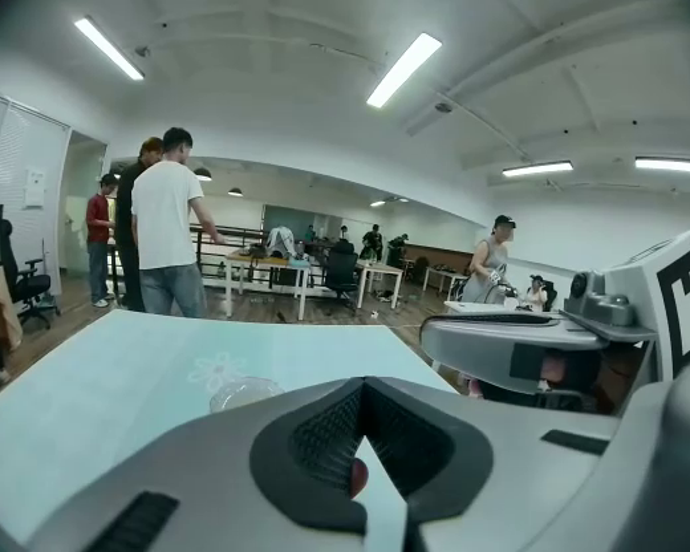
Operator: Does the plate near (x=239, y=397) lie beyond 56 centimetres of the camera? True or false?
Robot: False.
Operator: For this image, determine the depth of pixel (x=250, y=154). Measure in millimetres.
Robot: Approximately 2623 millimetres.
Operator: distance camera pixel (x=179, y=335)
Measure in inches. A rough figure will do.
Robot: Approximately 21 inches.
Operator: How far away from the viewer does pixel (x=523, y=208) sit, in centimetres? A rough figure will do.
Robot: Approximately 335 centimetres.
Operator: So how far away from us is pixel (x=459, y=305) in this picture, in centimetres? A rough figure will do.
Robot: Approximately 149 centimetres.
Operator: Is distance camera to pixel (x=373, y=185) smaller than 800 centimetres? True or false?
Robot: True.
